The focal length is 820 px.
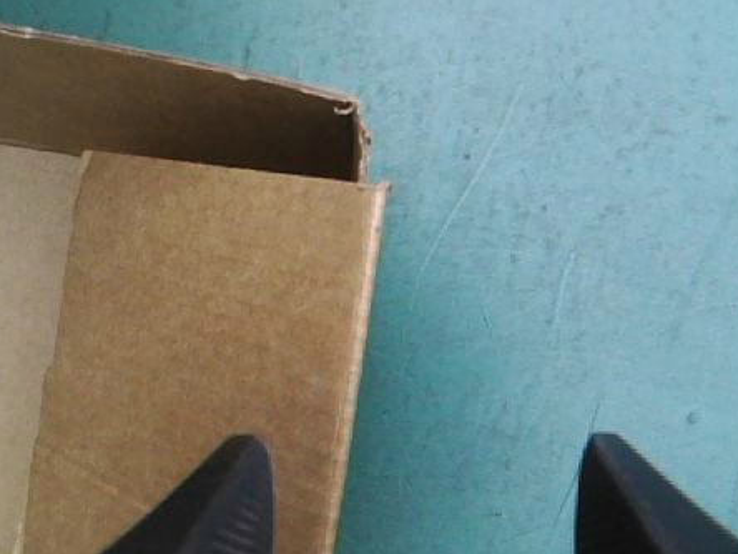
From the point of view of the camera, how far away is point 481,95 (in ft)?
0.90

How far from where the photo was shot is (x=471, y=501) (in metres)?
0.27

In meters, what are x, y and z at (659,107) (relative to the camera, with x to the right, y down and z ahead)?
(0.098, -0.057, 0.274)

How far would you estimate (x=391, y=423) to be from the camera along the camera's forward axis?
27.4 centimetres

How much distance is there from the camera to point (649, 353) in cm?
27.4

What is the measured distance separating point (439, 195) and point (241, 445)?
17.3 centimetres

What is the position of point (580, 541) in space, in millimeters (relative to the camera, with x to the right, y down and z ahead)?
(30, 38, 117)

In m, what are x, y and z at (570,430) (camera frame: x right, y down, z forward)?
(0.068, 0.052, 0.274)

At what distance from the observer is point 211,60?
0.903 ft

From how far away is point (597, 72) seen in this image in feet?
0.90

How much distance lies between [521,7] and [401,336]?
4.63 inches

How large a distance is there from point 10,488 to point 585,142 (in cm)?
22.0

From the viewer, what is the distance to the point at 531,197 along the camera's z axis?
0.900 ft

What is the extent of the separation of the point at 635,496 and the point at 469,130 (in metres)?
0.19

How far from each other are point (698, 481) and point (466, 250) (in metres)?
0.11

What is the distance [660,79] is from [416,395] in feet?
0.44

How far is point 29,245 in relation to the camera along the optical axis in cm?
27.4

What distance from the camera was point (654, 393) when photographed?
27.4 cm
